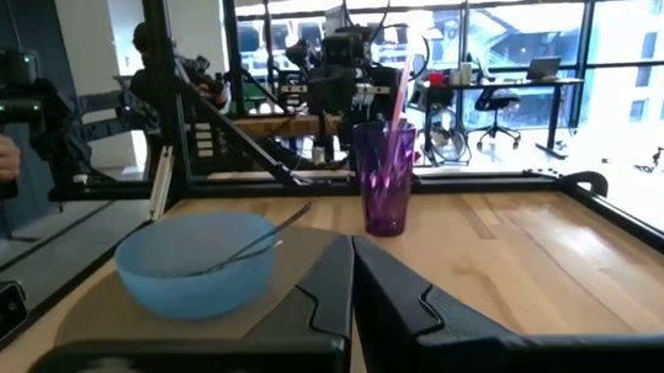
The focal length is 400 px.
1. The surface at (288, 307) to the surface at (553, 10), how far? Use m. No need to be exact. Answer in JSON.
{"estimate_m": 5.36}
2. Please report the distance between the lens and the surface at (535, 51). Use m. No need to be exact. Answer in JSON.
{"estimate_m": 4.55}
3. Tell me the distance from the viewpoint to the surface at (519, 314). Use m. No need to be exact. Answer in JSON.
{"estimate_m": 0.40}
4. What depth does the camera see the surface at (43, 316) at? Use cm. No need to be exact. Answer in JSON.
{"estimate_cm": 42}
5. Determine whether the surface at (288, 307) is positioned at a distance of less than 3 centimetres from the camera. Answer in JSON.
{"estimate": false}
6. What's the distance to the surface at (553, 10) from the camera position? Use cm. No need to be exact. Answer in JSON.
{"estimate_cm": 443}
